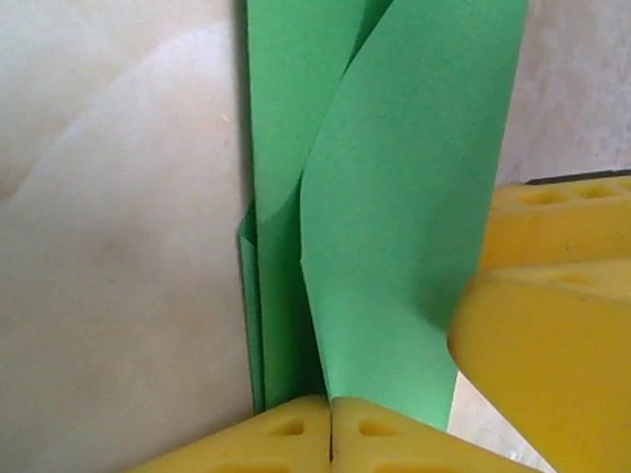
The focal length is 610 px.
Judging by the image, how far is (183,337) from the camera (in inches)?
3.05

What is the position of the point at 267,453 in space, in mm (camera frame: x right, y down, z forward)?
(-6, 26, 74)

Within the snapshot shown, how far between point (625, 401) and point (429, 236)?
0.121ft

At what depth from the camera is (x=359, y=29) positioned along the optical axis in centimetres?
8.9

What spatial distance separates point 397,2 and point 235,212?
40 mm

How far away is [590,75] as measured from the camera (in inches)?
7.84

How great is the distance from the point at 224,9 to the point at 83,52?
2.0 centimetres

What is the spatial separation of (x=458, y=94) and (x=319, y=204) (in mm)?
29

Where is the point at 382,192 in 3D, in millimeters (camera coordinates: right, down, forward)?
(10, -7, 92)

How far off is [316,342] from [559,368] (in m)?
0.035

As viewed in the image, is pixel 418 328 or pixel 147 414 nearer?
pixel 147 414

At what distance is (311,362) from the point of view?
0.097 meters

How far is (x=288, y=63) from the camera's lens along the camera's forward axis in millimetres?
80

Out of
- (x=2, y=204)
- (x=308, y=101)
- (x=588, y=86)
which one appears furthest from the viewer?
(x=588, y=86)

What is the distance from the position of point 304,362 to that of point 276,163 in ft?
0.107

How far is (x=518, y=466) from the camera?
0.232ft

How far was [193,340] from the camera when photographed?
0.079m

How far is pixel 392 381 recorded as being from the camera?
101 millimetres

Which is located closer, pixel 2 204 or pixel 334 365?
pixel 2 204

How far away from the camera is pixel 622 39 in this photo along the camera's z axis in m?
0.227

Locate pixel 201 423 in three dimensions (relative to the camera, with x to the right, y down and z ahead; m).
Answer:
(-0.015, 0.025, 0.083)

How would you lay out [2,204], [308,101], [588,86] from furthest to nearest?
1. [588,86]
2. [308,101]
3. [2,204]
